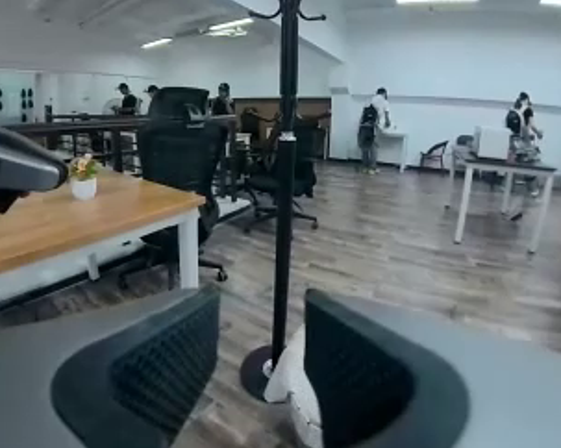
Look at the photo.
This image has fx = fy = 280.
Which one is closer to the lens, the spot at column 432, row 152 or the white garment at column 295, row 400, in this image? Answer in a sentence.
Pretty sure it's the white garment at column 295, row 400.
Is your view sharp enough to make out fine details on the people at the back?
No, the image is soft and low in detail, so the people in the background look blurry.
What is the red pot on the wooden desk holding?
The pot is white rather than red, and it holds a small plant with colourful flowers.
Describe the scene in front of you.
You are looking into a bright room with white walls and a grey wood-look floor, with a black coat stand in the middle of the view and your two dark gripper fingers at the bottom. On the left are a wooden-topped desk with a small potted plant and black office chairs. Several people stand in the background, some of them near white tables on the right.
